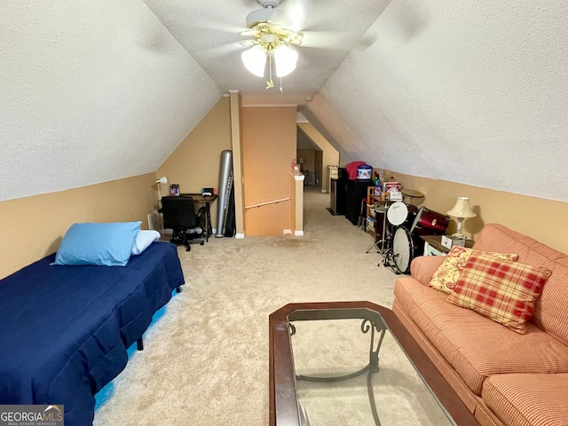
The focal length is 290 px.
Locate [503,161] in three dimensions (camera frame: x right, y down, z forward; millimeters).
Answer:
(1652, -390, 2152)

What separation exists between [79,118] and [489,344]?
121 inches

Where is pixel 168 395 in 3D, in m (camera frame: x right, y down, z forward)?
(-0.71, 1.12, 1.75)

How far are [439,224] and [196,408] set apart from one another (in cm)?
277

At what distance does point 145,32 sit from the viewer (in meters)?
2.03

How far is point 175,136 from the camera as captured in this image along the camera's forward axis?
4281 mm

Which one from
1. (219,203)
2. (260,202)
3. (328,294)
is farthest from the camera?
(260,202)

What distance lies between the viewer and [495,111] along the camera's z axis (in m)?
1.83

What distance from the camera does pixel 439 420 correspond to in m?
1.26

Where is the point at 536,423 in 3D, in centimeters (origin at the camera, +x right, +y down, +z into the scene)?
(99, 82, 112)

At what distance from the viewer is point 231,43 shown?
2494 millimetres

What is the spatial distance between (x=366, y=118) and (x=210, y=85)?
2097mm

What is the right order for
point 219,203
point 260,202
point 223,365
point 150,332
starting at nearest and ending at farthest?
point 223,365, point 150,332, point 219,203, point 260,202

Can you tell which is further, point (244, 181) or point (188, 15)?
point (244, 181)

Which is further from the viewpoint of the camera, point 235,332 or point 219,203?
point 219,203

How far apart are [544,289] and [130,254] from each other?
2.95 metres

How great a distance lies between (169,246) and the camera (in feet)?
9.34

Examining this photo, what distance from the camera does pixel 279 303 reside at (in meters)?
2.75

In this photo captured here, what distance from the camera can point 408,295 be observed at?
2090 mm

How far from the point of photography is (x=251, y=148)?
5.59 m

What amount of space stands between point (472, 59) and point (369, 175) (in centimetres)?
372

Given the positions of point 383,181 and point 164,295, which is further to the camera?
point 383,181

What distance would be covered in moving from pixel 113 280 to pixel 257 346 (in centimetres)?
116
